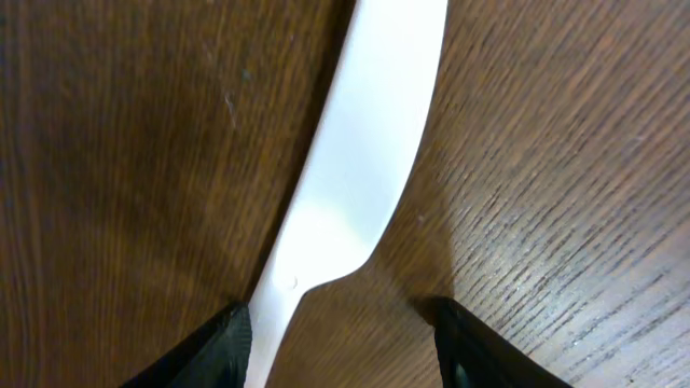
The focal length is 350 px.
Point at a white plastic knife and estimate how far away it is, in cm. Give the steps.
Position in the image: (357, 184)
Edges: (299, 177), (394, 210)
Size in the image = sqrt((394 - 299)^2 + (210 - 177)^2) = 101 px
True size: about 2.3 cm
Depth = focal length * true size / size in the image = 350 * 2.3 / 101 = 8.0 cm
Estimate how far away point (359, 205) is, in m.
0.082
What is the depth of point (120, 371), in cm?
12.8
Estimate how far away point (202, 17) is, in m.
0.066
